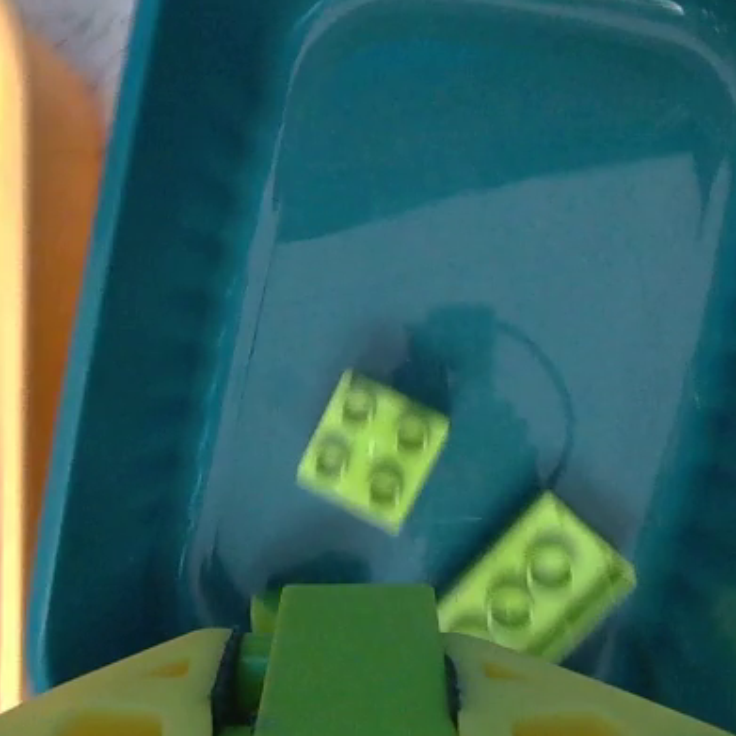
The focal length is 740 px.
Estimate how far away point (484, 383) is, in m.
0.211
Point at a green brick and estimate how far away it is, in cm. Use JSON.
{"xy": [352, 663], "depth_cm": 7.5}
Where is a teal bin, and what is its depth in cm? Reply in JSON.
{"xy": [127, 413], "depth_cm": 18.6}
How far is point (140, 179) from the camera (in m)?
0.166
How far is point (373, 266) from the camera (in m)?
0.213
